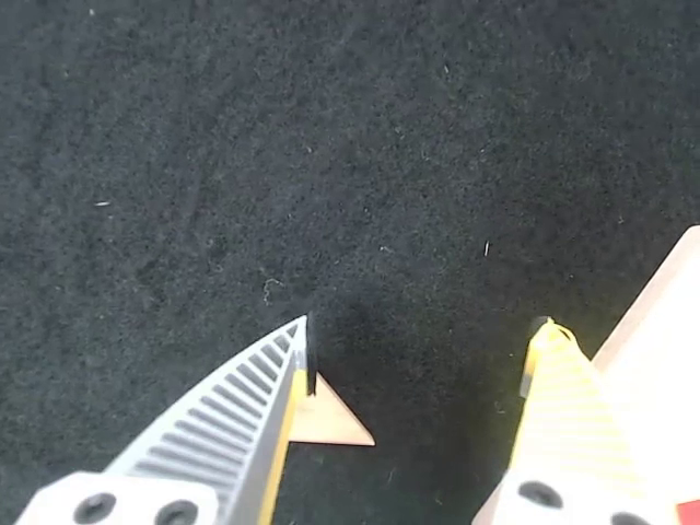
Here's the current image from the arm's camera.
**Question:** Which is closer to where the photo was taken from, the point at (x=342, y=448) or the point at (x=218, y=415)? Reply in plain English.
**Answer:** Between the point at (x=342, y=448) and the point at (x=218, y=415), the lens is nearest to the point at (x=218, y=415).

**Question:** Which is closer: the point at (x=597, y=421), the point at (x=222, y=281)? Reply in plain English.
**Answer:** Of the point at (x=597, y=421) and the point at (x=222, y=281), the shallower in depth is the point at (x=597, y=421).

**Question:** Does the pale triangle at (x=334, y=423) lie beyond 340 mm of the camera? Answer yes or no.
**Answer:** no

